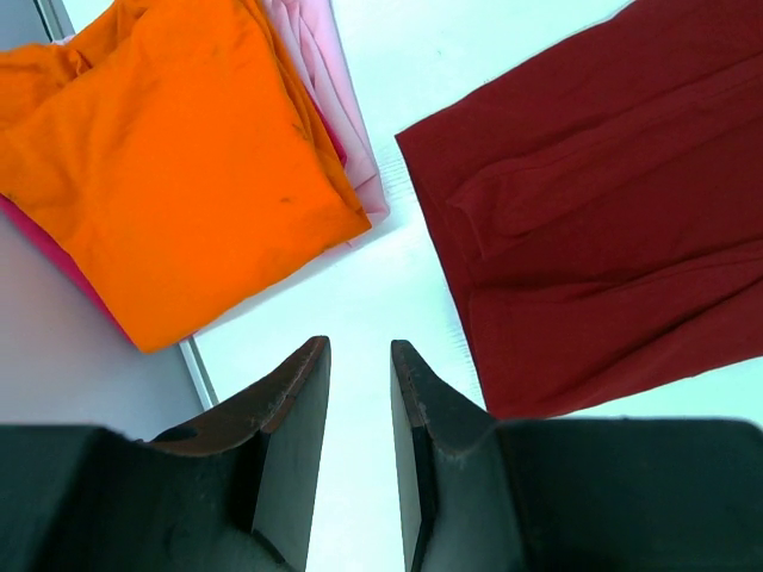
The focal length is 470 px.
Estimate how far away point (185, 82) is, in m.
0.290
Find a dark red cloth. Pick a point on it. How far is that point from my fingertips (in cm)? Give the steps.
Where the fingertips would meet: at (359, 346), depth ≈ 14.9 cm
Dark red cloth: at (589, 187), depth ≈ 28.6 cm
Ahead = object depth − fingertip depth = 28.6 − 14.9 = 13.7 cm
Right of the fingertips ≈ 13.7 cm
Down from the fingertips ≈ -8.2 cm
Distance = √(ahead² + right² + down²) = √(13.7² + 13.7² + (-8.2)²) = 21.0 cm
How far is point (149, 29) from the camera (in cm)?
28.0
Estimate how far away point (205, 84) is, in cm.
28.5
